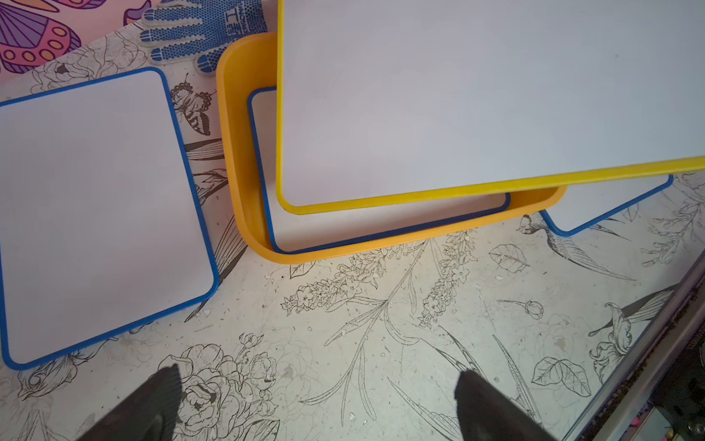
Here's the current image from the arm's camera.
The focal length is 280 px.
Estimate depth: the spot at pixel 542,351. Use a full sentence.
The spot at pixel 542,351 is at a depth of 33.9cm.
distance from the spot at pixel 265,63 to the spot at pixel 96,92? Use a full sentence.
The vector from the spot at pixel 265,63 to the spot at pixel 96,92 has a length of 22.1cm.
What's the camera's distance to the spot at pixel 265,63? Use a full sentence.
The distance between the lens and the spot at pixel 265,63 is 33.3cm.
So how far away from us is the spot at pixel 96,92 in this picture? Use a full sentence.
The spot at pixel 96,92 has a depth from the camera of 32.5cm.
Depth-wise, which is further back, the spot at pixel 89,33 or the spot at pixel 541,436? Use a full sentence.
Between the spot at pixel 89,33 and the spot at pixel 541,436, the greater distance from the camera belongs to the spot at pixel 89,33.
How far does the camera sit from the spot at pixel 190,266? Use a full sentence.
In this image, the depth of the spot at pixel 190,266 is roughly 29.0cm.
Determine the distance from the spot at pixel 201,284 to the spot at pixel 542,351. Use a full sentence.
The distance separating the spot at pixel 201,284 and the spot at pixel 542,351 is roughly 38.3cm.
